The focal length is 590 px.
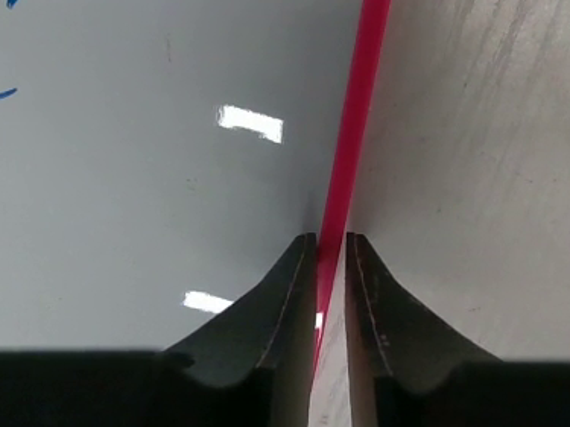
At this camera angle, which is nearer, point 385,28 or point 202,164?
point 385,28

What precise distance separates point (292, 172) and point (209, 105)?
26 millimetres

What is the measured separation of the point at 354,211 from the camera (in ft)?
0.496

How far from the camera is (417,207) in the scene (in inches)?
5.82

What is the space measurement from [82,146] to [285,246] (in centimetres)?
5.8

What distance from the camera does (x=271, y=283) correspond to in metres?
0.112

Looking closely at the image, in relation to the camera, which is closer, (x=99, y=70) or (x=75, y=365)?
(x=75, y=365)

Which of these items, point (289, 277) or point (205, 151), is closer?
point (289, 277)

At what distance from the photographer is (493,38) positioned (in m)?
0.126

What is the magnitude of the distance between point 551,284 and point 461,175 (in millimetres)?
40

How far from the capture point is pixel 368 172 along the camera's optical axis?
145mm

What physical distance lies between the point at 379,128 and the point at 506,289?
0.186 ft

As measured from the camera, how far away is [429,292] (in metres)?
0.159

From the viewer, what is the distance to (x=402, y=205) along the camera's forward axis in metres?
0.148

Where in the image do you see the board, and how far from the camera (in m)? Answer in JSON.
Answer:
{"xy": [73, 113], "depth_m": 0.151}

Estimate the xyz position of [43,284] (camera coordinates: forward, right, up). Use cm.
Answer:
(17.8, -6.9, -2.0)

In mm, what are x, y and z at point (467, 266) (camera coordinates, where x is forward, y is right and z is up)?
(153, 48, -14)

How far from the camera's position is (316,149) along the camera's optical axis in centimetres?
14.5
